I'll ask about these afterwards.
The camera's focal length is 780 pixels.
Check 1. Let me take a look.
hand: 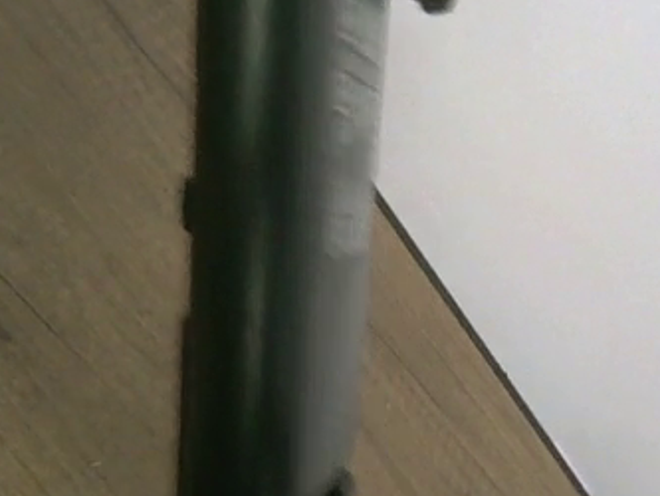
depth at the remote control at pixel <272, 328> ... 7 centimetres
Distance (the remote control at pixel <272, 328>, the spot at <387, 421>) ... 31 centimetres
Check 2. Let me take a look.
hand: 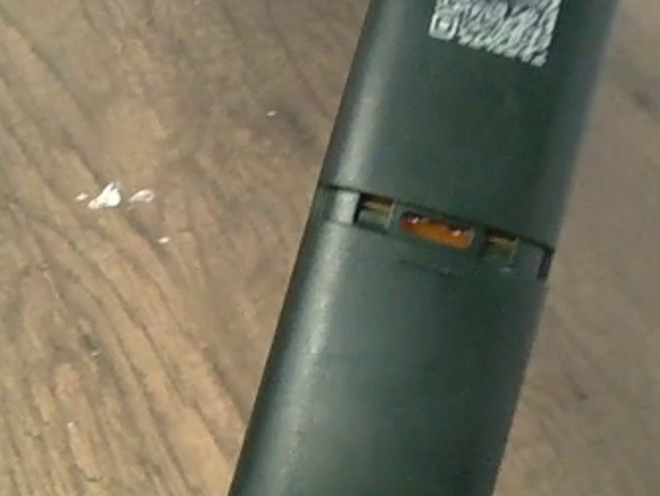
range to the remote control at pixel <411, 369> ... 12 centimetres
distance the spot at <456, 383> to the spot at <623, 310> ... 24 centimetres
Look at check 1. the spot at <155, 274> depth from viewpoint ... 30 centimetres
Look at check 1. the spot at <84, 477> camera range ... 24 centimetres
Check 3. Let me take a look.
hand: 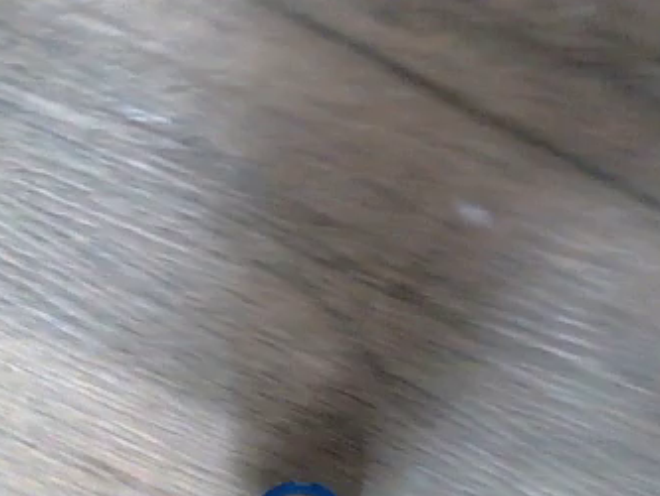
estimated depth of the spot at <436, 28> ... 7 centimetres
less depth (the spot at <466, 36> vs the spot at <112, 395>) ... The spot at <466, 36>
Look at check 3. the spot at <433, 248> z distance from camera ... 8 centimetres
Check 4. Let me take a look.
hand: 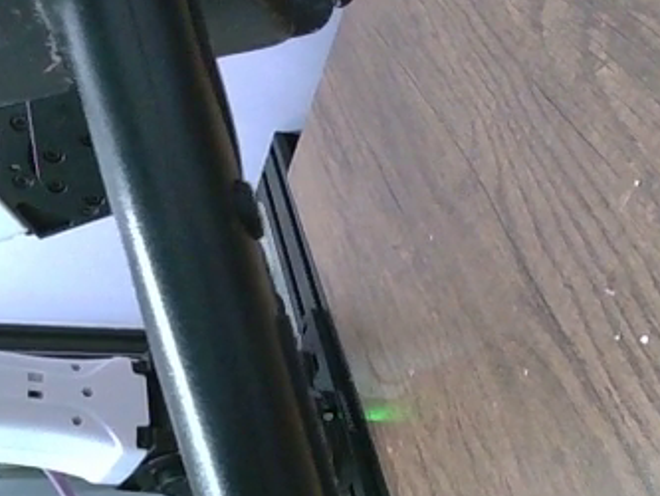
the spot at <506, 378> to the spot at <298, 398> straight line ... 31 centimetres
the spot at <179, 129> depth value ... 7 centimetres
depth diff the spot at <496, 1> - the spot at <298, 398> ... 33 centimetres
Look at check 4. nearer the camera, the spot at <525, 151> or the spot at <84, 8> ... The spot at <84, 8>
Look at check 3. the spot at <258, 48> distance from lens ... 7 centimetres
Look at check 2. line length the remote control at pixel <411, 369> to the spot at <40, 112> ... 29 centimetres
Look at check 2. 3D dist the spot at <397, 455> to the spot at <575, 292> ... 24 centimetres
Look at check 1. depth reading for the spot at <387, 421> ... 37 centimetres
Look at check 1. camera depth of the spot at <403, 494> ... 35 centimetres
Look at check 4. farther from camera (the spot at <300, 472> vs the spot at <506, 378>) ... The spot at <506, 378>
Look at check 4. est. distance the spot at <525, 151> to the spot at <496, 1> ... 9 centimetres
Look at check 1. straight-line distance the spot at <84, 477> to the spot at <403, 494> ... 17 centimetres
